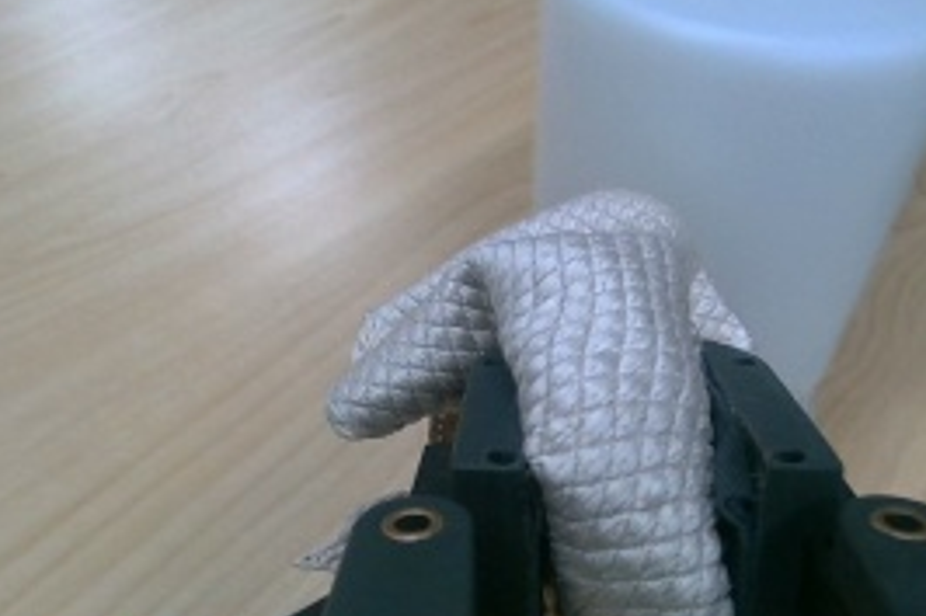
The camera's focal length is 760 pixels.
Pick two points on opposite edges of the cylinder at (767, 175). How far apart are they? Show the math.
Actual size ≈ 7.7 cm
Endpoints: (537, 175), (913, 175)
Apparent size = 913 - 537 = 376 px
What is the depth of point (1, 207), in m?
0.27
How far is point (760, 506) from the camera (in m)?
0.08
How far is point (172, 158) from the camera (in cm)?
29.3
